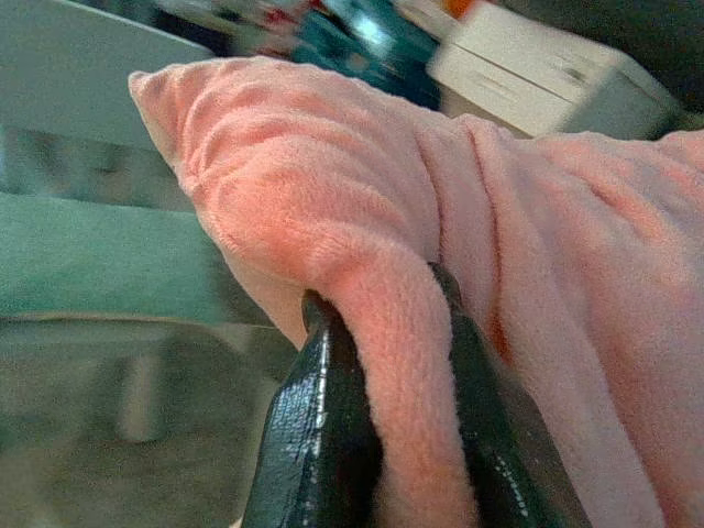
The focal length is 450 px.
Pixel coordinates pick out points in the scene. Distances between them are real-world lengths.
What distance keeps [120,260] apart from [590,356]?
0.613 meters

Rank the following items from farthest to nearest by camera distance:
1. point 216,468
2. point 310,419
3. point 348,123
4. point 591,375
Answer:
point 216,468 → point 348,123 → point 591,375 → point 310,419

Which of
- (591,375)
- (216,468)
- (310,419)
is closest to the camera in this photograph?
(310,419)

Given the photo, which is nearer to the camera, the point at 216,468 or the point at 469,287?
the point at 469,287

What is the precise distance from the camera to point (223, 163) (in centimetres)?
9.7

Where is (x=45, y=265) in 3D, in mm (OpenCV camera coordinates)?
(-372, 0, 525)

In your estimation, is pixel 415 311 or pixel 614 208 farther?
pixel 614 208

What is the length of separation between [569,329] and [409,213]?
40 mm

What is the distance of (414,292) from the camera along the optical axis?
0.211 feet

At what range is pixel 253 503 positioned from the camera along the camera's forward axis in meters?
0.056

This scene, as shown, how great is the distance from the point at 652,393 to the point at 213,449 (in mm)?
863

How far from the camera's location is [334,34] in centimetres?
116.4

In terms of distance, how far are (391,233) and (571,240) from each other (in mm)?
61

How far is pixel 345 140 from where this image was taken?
9.5cm

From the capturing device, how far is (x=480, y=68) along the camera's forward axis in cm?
87.7

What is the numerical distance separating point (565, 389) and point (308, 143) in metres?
0.068

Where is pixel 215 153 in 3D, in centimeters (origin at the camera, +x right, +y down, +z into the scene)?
(-3.4, -2.7, 10.5)

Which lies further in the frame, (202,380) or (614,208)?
(202,380)

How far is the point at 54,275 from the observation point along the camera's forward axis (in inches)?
20.50

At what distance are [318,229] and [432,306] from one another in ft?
0.075

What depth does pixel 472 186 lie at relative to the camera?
4.54 inches

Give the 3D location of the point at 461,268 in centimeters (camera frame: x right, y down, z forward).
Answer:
(2.3, 0.1, 9.8)

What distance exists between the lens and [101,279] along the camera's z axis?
21.49 inches
